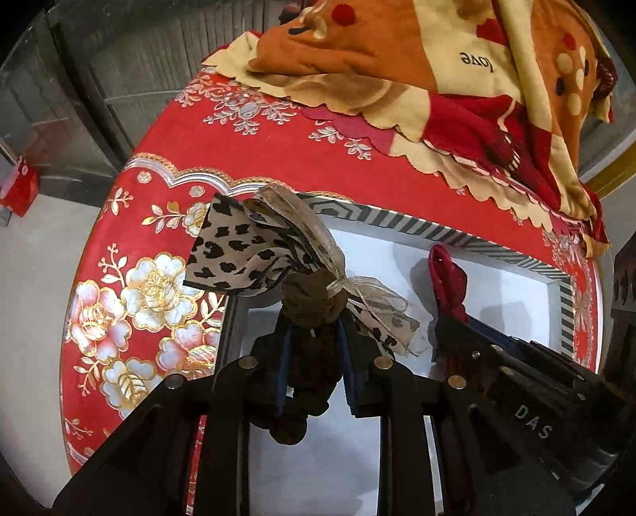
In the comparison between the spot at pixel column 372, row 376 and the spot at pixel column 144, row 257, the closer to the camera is the spot at pixel column 372, row 376.
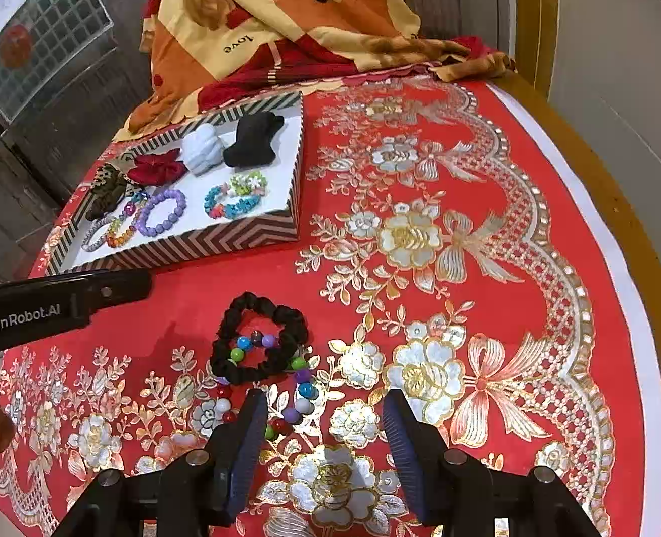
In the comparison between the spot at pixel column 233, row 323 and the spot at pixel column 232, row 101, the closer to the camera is the spot at pixel column 233, row 323.
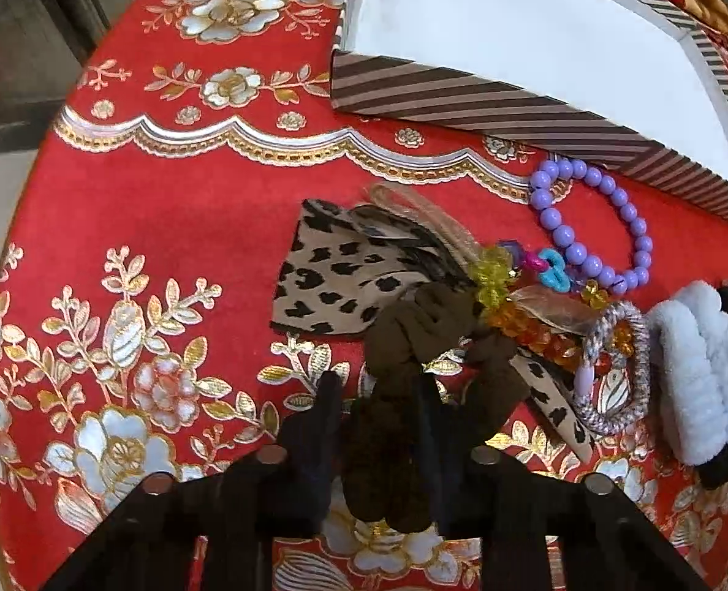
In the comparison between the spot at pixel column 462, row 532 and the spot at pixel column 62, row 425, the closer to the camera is the spot at pixel column 462, row 532.
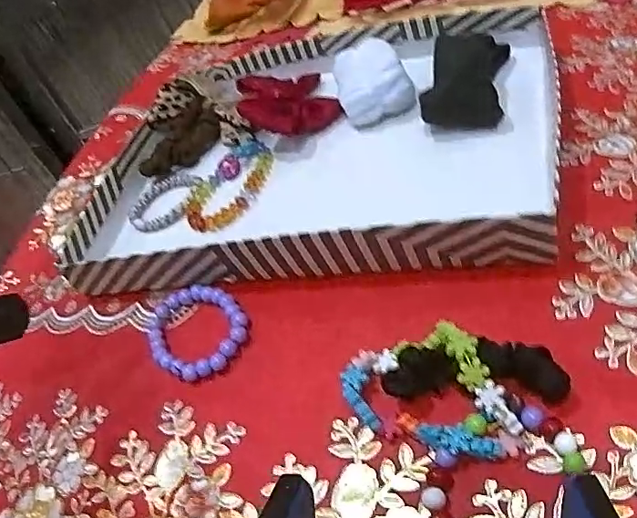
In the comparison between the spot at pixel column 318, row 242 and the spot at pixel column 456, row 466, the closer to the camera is the spot at pixel column 456, row 466.
